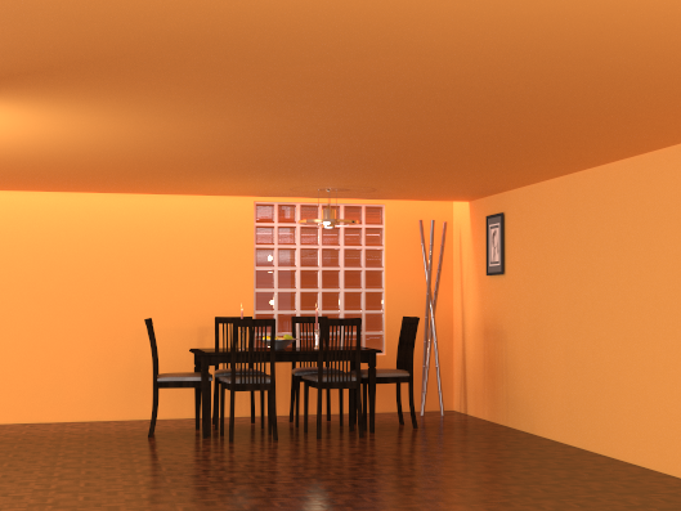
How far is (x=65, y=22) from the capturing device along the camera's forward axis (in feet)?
11.1

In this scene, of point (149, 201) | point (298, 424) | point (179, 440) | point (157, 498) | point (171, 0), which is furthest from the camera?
point (149, 201)

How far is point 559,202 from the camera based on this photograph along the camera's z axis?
288 inches

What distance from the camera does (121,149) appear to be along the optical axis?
617cm

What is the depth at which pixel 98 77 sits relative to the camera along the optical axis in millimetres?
4212

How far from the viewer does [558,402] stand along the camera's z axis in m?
7.30

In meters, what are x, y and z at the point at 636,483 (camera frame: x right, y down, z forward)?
(1.47, 1.13, 5.57)

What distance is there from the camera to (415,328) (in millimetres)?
8223

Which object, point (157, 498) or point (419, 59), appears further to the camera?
point (157, 498)

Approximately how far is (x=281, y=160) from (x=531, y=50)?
10.00 feet

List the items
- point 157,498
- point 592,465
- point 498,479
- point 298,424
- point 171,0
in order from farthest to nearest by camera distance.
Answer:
1. point 298,424
2. point 592,465
3. point 498,479
4. point 157,498
5. point 171,0

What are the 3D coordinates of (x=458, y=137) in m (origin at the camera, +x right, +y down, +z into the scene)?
(0.58, -0.58, 5.59)

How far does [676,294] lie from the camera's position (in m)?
5.77

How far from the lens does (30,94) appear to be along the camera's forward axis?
15.0 ft

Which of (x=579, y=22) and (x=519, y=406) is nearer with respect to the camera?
(x=579, y=22)

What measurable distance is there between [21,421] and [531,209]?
13.6 ft

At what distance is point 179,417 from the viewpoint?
9045mm

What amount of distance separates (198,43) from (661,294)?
3.26 m

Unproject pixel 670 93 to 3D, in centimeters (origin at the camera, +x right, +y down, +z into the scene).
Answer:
(128, -63, 437)

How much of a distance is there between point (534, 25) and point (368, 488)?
114 inches

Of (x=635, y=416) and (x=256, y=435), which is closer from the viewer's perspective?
(x=635, y=416)

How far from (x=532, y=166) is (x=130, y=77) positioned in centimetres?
320

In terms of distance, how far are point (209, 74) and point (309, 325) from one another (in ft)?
15.8
